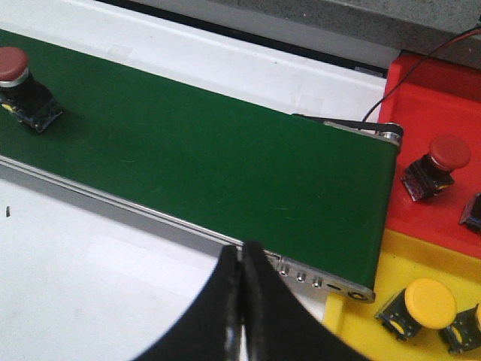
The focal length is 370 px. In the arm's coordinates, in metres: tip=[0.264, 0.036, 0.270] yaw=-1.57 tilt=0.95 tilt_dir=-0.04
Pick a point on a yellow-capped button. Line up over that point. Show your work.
Yellow-capped button: pixel (430, 301)
Where the gripper would land: below the image
Error right in the image ~ 0.147 m
Error up in the image ~ 0.036 m
Image right, in the arm's axes = (cos(yaw), sin(yaw)) = (cos(-1.57), sin(-1.57)) = (0.001, -1.000)
Image up, in the arm's axes = (-sin(yaw), cos(yaw)) = (1.000, 0.001)
Move = error right * image right + error up * image up = 0.147 * (0.001, -1.000) + 0.036 * (1.000, 0.001) = (0.036, -0.147) m
New position = tip + move = (0.264, 0.036) + (0.036, -0.147) = (0.300, -0.111) m
Length of the move = sqrt(0.036**2 + (-0.147)**2) = 0.151 m
Already lined up (within 0.02 m)? 0.151 >= 0.02, so no
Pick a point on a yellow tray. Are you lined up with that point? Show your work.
Yellow tray: pixel (409, 259)
Where the gripper would land: below the image
Error right in the image ~ 0.175 m
Error up in the image ~ 0.096 m
Image right, in the arm's axes = (cos(yaw), sin(yaw)) = (cos(-1.57), sin(-1.57)) = (0.001, -1.000)
Image up, in the arm's axes = (-sin(yaw), cos(yaw)) = (1.000, 0.001)
Move = error right * image right + error up * image up = 0.175 * (0.001, -1.000) + 0.096 * (1.000, 0.001) = (0.096, -0.175) m
New position = tip + move = (0.264, 0.036) + (0.096, -0.175) = (0.360, -0.139) m
Length of the move = sqrt(0.096**2 + (-0.175)**2) = 0.200 m
Lined up (within 0.02 m)? 0.200 >= 0.02, so no
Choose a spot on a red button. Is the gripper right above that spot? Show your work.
Red button: pixel (13, 59)
Where the gripper would land: below the image
Error right in the image ~ -0.188 m
Error up in the image ~ 0.219 m
Image right, in the arm's axes = (cos(yaw), sin(yaw)) = (cos(-1.57), sin(-1.57)) = (0.001, -1.000)
Image up, in the arm's axes = (-sin(yaw), cos(yaw)) = (1.000, 0.001)
Move = error right * image right + error up * image up = -0.188 * (0.001, -1.000) + 0.219 * (1.000, 0.001) = (0.219, 0.188) m
New position = tip + move = (0.264, 0.036) + (0.219, 0.188) = (0.483, 0.224) m
Length of the move = sqrt(0.219**2 + 0.188**2) = 0.289 m
Lined up (within 0.02 m)? 0.289 >= 0.02, so no
